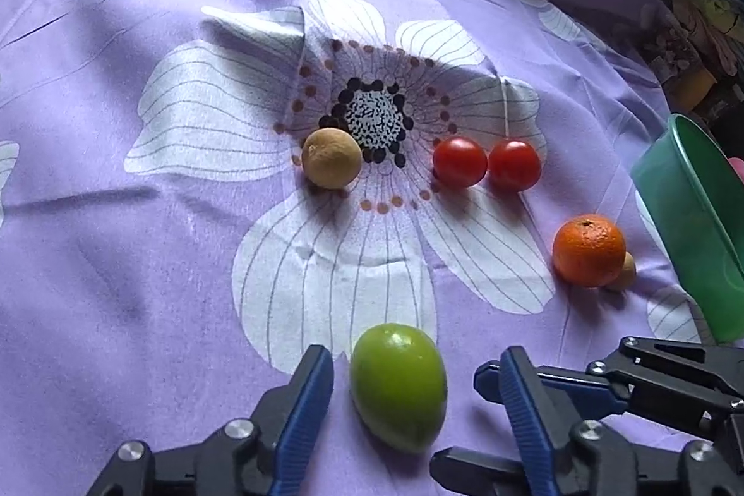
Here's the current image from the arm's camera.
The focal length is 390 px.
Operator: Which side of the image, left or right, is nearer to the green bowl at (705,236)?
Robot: Right.
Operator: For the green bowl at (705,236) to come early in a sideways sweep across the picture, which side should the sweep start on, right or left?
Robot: Right.
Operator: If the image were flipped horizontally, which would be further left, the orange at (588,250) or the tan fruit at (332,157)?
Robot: The orange.
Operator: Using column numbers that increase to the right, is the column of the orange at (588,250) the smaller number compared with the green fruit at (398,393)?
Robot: No.
